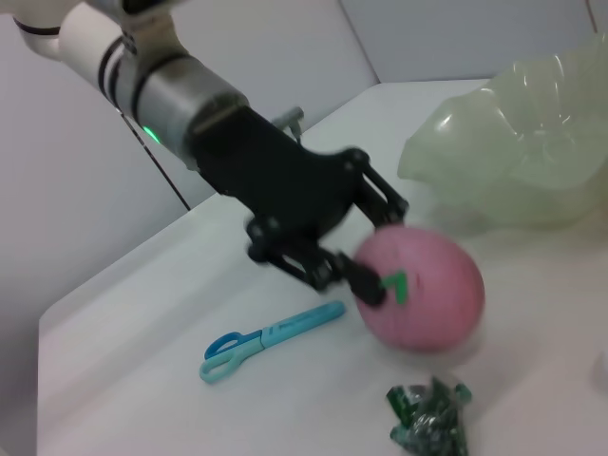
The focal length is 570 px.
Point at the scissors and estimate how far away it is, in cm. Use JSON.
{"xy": [224, 355], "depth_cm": 44.4}
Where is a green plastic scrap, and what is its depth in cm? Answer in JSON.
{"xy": [427, 410], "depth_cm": 28.6}
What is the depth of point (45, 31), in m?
0.383
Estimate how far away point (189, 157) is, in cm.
34.1
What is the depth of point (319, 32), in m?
0.862
